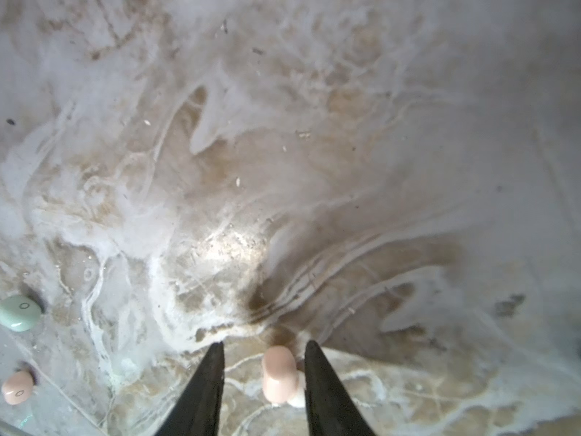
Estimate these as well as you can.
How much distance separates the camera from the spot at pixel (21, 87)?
0.090 m.

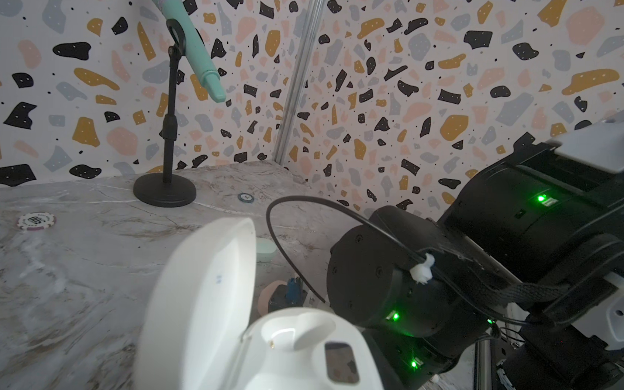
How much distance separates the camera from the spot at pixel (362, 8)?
0.725 m.

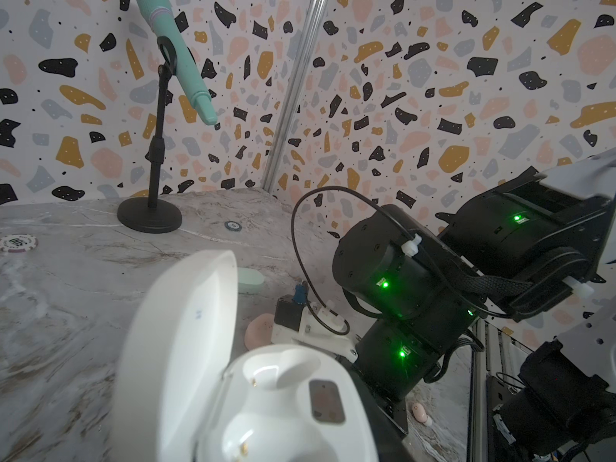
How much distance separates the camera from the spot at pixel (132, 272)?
0.367 m.

